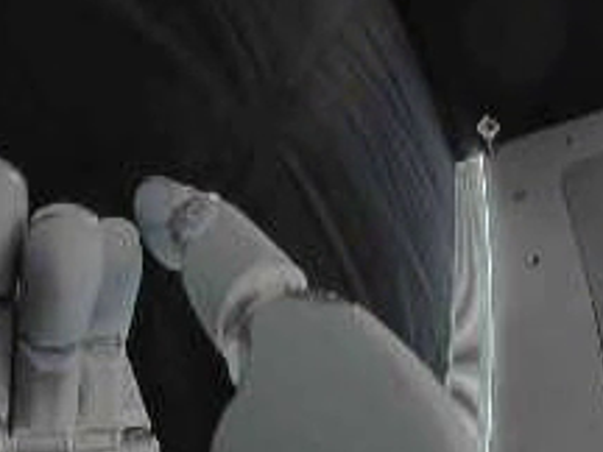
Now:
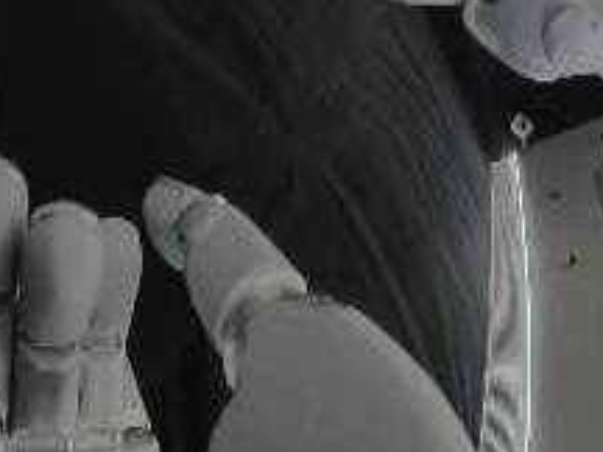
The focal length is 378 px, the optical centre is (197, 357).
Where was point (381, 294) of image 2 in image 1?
[341, 284]
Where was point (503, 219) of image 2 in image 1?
[468, 216]
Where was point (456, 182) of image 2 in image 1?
[421, 178]
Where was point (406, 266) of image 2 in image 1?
[368, 258]
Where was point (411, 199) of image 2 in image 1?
[375, 191]
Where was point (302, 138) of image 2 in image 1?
[264, 123]
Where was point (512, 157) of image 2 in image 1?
[477, 157]
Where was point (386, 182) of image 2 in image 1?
[350, 173]
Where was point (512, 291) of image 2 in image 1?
[474, 288]
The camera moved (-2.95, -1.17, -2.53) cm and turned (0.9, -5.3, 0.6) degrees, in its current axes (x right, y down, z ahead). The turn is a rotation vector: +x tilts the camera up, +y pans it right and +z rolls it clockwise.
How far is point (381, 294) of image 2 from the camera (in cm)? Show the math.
Same point in image 1: (341, 284)
Lens distortion: too large to triangulate
Estimated depth ~ 121.7 cm
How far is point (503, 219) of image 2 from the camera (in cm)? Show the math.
Same point in image 1: (468, 216)
Lens distortion: too large to triangulate
Estimated depth ~ 211.6 cm
